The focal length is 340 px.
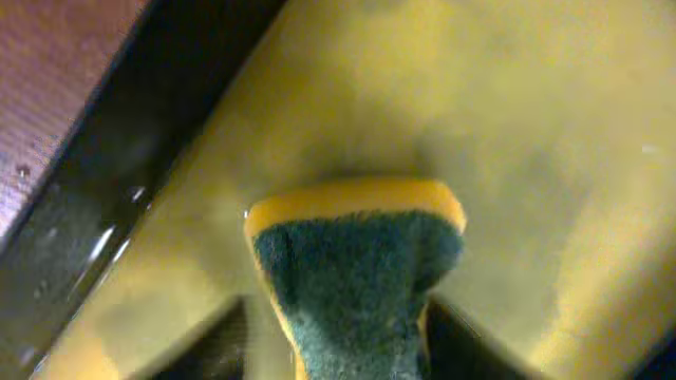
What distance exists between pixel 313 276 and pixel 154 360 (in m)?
0.066

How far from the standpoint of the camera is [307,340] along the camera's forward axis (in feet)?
0.259

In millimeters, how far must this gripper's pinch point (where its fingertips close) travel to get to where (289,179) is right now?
39

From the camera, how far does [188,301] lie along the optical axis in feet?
0.332

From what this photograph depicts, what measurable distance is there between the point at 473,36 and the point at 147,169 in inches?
3.77

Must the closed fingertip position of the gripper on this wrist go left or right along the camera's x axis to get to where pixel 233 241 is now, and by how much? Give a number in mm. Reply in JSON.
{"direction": "left", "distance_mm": 29}

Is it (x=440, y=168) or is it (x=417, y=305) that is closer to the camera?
(x=417, y=305)

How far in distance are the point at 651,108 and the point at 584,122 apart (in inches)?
0.86

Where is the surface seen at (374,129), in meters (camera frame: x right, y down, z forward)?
(0.010, -0.017, 0.096)

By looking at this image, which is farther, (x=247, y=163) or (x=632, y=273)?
(x=632, y=273)

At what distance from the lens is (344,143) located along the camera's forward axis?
96 millimetres

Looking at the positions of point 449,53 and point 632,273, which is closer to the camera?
point 449,53

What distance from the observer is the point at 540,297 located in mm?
116

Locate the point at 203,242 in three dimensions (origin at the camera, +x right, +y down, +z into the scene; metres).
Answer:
(-0.039, 0.015, 0.098)

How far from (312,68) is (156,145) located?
0.151ft

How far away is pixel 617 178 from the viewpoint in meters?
0.109

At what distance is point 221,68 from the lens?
0.088 m

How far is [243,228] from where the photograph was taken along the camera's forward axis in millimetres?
98

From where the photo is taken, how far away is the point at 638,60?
10.0cm

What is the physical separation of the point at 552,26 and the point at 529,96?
0.020 m

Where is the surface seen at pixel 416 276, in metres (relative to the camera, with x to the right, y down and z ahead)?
(0.018, 0.020, 0.080)

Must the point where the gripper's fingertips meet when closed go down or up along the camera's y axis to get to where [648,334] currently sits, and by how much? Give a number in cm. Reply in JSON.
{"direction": "down", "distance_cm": 1.8}

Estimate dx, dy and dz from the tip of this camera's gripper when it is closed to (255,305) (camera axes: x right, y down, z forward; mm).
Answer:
(-24, 1, 9)

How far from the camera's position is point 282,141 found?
0.094 meters

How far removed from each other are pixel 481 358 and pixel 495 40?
0.081 m
